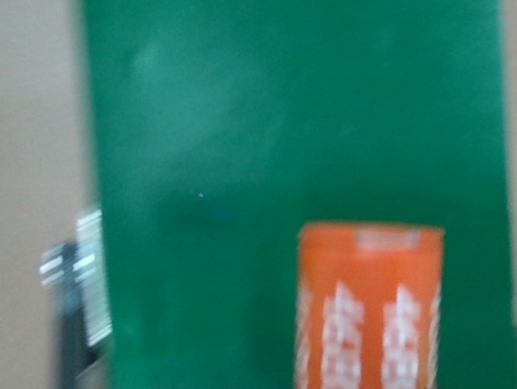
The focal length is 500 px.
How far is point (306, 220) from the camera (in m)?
0.174
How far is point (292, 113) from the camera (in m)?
0.171
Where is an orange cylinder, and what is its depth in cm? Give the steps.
Pixel: (368, 276)
Edge pixels: (295, 366), (435, 371)
Size in pixels = sqrt((435 - 295)^2 + (371 - 366)^2) = 140 px
True size ≈ 4.3 cm
Depth = focal length * true size / size in pixels = 500 * 4.3 / 140 = 15.4 cm
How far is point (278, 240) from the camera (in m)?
0.173
